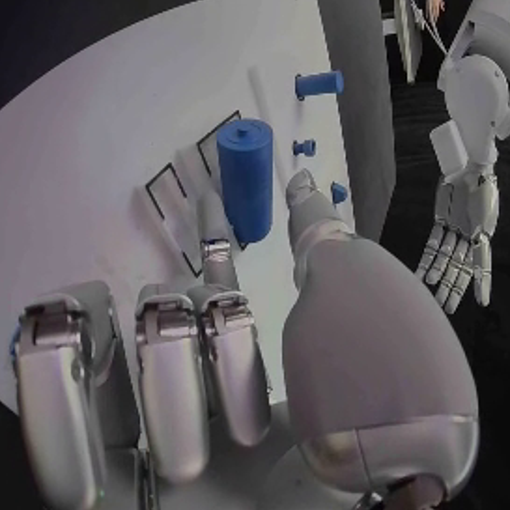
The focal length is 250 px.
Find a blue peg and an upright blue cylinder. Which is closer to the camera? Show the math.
Blue peg: pixel (320, 86), depth: about 20.7 cm
Upright blue cylinder: pixel (247, 176), depth: about 13.8 cm
Compare the depths: 13.8 < 20.7
Closer: upright blue cylinder
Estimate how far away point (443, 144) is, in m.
0.230
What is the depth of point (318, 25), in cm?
25.6
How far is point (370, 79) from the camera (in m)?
0.453
